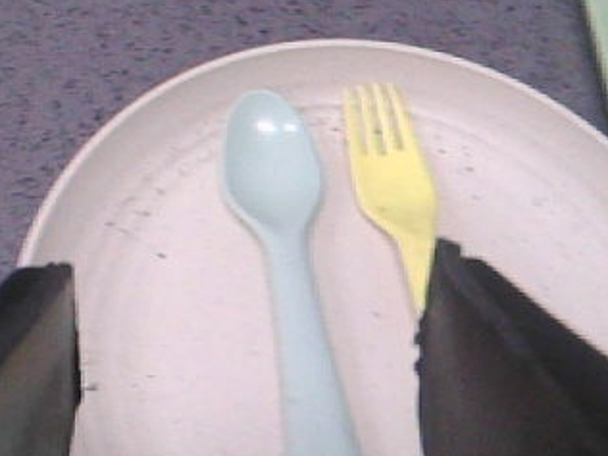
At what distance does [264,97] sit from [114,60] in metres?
0.064

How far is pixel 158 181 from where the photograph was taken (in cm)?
30.9

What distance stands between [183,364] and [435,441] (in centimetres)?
17.3

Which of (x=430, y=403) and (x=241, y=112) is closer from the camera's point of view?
(x=430, y=403)

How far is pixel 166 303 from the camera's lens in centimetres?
29.5

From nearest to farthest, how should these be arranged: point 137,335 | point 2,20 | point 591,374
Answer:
point 591,374 → point 137,335 → point 2,20

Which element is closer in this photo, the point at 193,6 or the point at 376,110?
the point at 376,110

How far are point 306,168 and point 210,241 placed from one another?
0.040m

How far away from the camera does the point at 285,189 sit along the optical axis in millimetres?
307

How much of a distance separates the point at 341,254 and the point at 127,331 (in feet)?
0.236

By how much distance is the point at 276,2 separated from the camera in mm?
364

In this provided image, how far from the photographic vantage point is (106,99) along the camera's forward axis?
0.334 metres

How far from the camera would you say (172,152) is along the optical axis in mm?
312

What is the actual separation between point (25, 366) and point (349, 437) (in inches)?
7.25

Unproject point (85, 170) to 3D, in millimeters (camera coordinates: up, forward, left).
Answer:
(17, 287, 67)

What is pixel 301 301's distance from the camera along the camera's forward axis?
0.290 m

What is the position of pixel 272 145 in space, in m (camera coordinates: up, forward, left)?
(0.027, 0.313, 0.010)

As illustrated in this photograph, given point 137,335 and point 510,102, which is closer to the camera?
point 137,335

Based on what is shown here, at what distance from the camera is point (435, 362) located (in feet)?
0.398

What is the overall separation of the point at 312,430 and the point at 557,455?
186 mm

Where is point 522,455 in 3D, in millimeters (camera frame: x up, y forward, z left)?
(-21, 95, -21)

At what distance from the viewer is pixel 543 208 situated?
317 mm

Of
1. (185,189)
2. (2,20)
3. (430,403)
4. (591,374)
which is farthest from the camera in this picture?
(2,20)
